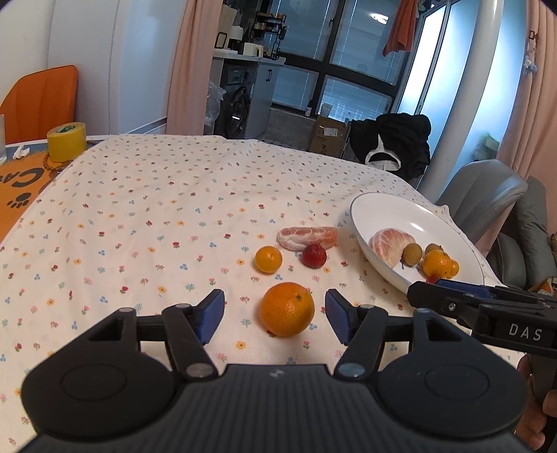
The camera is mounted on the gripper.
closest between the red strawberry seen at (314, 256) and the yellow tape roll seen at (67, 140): The red strawberry.
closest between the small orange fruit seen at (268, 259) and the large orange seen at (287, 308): The large orange.
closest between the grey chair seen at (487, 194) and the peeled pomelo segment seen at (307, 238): The peeled pomelo segment.
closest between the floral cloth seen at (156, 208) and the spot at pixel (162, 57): The floral cloth seen at (156, 208).
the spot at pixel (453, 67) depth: 103 centimetres.
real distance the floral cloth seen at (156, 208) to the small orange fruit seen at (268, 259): 15 centimetres.
